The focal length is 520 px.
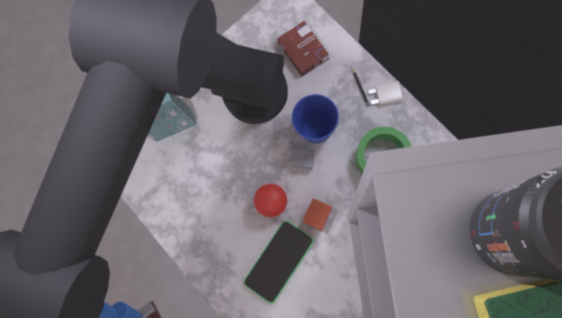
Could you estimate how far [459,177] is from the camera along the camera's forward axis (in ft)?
1.324

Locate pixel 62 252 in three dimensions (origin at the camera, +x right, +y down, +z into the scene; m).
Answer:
(-0.219, 0.094, 0.522)

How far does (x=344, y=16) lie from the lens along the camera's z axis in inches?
82.17

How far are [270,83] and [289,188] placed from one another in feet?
0.741

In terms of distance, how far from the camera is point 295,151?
1.011m

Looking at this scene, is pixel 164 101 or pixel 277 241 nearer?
pixel 164 101

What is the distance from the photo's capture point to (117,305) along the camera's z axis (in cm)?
69.2

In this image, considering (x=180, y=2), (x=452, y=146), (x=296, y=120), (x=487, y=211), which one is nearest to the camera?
(x=487, y=211)

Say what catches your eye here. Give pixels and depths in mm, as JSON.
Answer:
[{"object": "pencil", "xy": [360, 87], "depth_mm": 1040}, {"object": "plug", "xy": [387, 93], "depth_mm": 1022}, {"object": "phone", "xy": [278, 262], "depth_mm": 991}, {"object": "box", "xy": [303, 48], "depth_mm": 1045}]

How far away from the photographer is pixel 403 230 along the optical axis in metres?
0.400

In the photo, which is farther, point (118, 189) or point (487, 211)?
point (118, 189)

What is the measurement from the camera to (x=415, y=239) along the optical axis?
398 millimetres

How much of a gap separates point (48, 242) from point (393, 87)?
0.715 m

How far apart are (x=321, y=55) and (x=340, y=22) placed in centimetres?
111.2

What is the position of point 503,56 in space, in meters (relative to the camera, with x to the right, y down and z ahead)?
(0.511, -0.235, 1.195)

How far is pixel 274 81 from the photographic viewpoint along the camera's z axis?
3.059 feet

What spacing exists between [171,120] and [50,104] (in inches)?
54.32

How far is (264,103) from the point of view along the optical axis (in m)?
0.933
